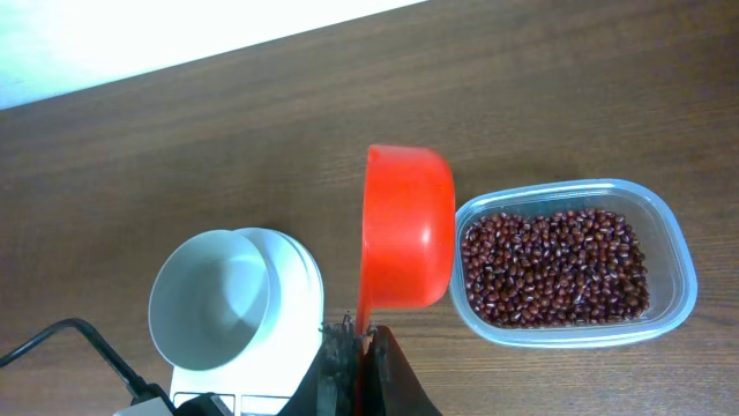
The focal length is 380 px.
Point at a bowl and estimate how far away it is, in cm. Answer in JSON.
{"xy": [617, 195], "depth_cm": 28.5}
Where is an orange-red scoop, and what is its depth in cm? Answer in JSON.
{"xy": [417, 236], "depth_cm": 9.4}
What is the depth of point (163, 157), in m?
0.513
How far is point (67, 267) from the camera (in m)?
0.486
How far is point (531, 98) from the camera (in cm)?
40.6
